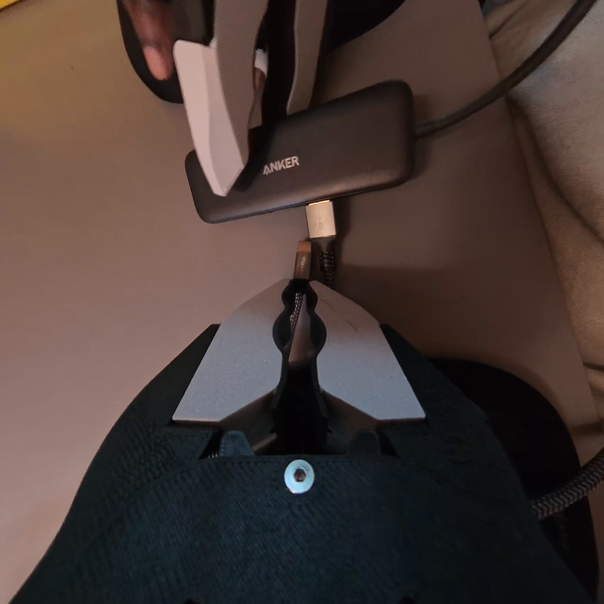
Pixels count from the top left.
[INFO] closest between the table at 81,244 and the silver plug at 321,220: The silver plug.
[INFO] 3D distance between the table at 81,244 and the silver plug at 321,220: 176 millimeters.
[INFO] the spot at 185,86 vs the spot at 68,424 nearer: The spot at 185,86.
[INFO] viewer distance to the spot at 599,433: 116 millimeters.
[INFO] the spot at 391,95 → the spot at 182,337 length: 168 millimeters.
